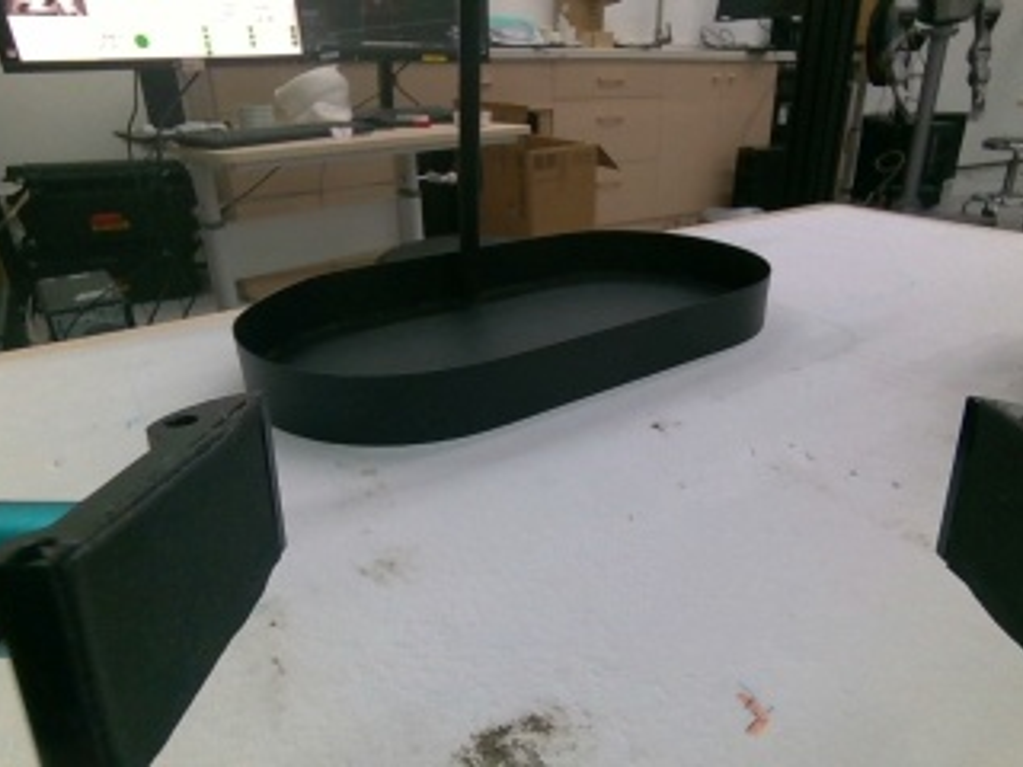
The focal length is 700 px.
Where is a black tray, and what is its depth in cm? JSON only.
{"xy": [420, 349], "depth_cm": 35.6}
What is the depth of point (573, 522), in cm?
22.5
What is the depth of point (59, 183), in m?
2.288
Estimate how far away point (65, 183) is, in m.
2.295
